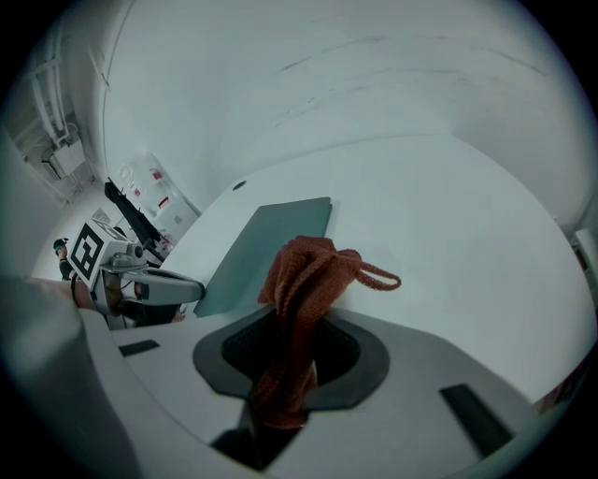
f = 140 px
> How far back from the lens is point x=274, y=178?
42.6cm
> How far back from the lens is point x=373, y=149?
32.4cm
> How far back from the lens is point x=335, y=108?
35.1cm
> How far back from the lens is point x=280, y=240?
18.7cm
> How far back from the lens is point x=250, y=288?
15.1cm
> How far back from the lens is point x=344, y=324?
6.8cm
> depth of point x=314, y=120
40.1cm
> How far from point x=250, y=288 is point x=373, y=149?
43.0cm
